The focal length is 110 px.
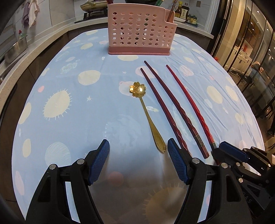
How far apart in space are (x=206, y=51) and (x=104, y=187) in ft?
4.345

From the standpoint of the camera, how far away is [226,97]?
0.207 metres

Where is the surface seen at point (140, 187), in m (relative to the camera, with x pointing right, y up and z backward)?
(0.003, -0.087, -0.100)

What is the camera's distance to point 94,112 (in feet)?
0.495

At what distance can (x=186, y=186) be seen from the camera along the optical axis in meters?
0.100

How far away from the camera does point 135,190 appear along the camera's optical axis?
0.098m

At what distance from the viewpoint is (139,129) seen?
0.467ft

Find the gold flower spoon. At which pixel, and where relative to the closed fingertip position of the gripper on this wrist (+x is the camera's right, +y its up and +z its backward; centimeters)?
(147, 117), offset (1.5, 2.7, -2.3)

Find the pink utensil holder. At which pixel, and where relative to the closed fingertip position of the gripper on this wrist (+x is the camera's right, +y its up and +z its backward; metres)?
[140,31], offset (0.007, 0.235, -0.076)

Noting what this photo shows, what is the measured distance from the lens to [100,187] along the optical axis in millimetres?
95

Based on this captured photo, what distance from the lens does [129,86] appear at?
186 mm

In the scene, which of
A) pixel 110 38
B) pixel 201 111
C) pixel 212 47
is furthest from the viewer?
pixel 212 47

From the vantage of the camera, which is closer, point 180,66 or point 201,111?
point 201,111

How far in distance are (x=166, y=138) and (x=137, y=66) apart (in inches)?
6.60

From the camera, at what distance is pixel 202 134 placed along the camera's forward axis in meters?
0.144

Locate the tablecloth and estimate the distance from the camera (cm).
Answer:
(68,137), 12.4 cm

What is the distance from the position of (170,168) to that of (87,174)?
9.8 cm

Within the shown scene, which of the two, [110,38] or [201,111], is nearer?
[201,111]

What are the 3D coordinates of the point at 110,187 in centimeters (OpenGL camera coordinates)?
(-3.2, -8.8, -9.7)

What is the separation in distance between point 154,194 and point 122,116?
0.115m
